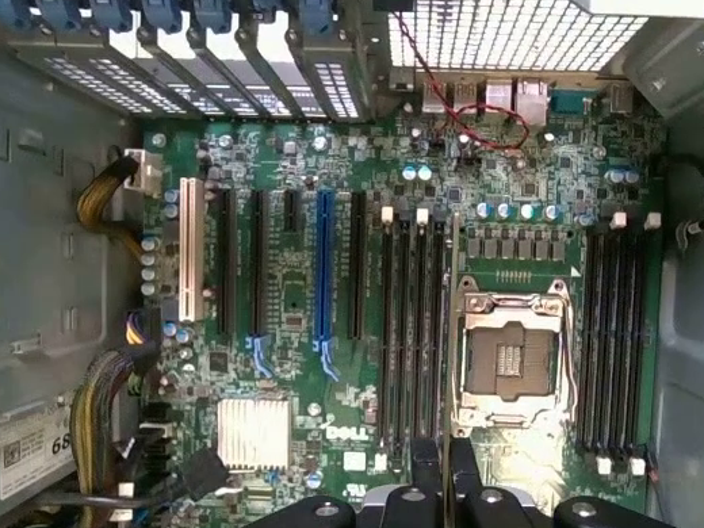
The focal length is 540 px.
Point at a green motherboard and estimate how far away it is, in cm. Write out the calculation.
Pixel: (332, 221)
Edges: (162, 338), (656, 299)
Apparent size = sqrt((656 - 162)**2 + (338 - 299)**2) = 496 px
Actual size ~ 30.6 cm
Depth = focal length * actual size / apparent size = 540 * 30.6 / 496 = 33.3 cm
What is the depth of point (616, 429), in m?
0.329
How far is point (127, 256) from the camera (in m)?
0.325
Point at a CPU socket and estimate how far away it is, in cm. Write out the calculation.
Pixel: (515, 354)
Edges: (512, 425), (515, 294)
Apparent size = sqrt((515 - 512)**2 + (425 - 294)**2) = 131 px
Actual size ~ 8.1 cm
Depth = focal length * actual size / apparent size = 540 * 8.1 / 131 = 33.4 cm
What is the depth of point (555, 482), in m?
0.334
